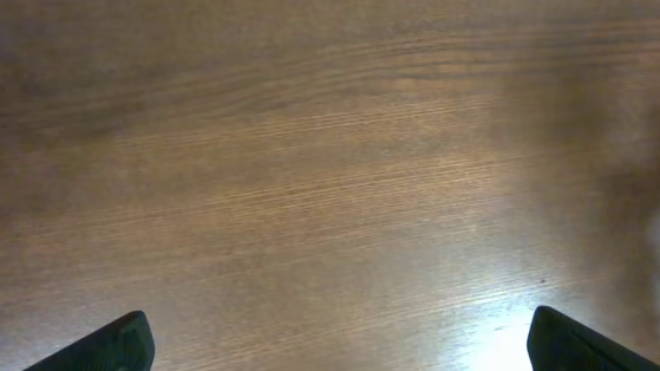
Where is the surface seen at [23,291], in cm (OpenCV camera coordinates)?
(-20.0, 6.9, 25.3)

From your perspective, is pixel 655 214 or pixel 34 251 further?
pixel 655 214

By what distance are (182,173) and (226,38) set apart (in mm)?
103

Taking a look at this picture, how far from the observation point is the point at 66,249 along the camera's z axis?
0.258m

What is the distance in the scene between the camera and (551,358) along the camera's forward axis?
0.083 meters

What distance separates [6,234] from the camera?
0.837 ft

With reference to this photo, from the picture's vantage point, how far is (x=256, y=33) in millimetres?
286

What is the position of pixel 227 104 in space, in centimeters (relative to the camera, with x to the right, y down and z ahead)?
(-7.3, -5.8, 27.9)

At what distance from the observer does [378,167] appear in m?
0.286

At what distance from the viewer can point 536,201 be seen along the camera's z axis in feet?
0.976

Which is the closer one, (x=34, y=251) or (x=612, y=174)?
(x=34, y=251)

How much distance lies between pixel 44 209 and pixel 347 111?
0.217m

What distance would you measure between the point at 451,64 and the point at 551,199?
134mm

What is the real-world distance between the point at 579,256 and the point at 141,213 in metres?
0.333

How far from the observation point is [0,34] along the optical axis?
26.7 cm

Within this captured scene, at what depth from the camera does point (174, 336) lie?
25.9cm

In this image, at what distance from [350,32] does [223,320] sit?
22.9cm

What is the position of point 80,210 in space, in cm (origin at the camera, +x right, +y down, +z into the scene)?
(-16.7, 1.7, 26.1)

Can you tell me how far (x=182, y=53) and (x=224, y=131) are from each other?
6.4cm

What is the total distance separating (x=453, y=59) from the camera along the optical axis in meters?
0.301

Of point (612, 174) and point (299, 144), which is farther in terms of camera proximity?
point (612, 174)
